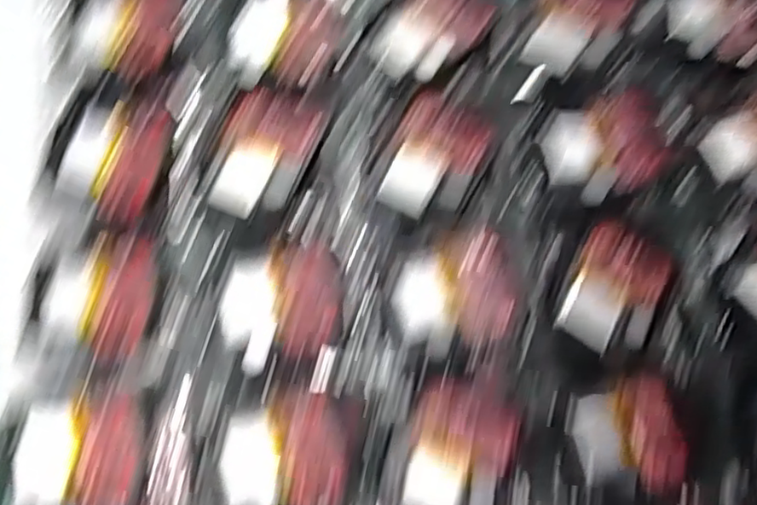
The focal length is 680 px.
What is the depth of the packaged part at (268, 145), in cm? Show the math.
Edges: (290, 92), (234, 217)
Real size ≈ 4.7 cm
Apparent size = √((290 - 234)² + (217 - 92)²) = 137 px
Depth = focal length × real size / apparent size = 680 × 4.7 / 137 = 23.3 cm
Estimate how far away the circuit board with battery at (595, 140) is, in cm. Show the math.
Edges: (545, 174), (663, 131)
Real size ≈ 4.2 cm
Apparent size = √((663 - 545)² + (174 - 131)²) = 126 px
Depth = focal length × real size / apparent size = 680 × 4.2 / 126 = 22.7 cm
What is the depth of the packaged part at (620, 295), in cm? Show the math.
Edges: (637, 232), (589, 349)
Real size ≈ 4.1 cm
Apparent size = √((637 - 589)² + (349 - 232)²) = 126 px
Depth = focal length × real size / apparent size = 680 × 4.1 / 126 = 22.1 cm
